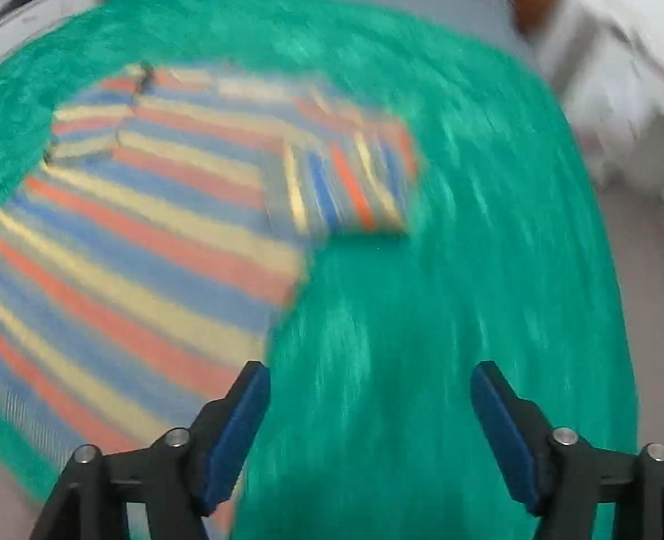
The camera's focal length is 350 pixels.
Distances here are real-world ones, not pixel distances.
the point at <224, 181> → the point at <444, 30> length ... 75.8 centimetres.
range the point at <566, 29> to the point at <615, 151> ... 66.6 centimetres.
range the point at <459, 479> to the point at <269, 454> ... 12.7 centimetres.
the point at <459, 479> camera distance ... 19.3 centimetres.
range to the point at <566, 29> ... 109.3 centimetres.
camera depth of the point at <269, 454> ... 19.0 centimetres.
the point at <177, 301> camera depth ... 23.0 centimetres.
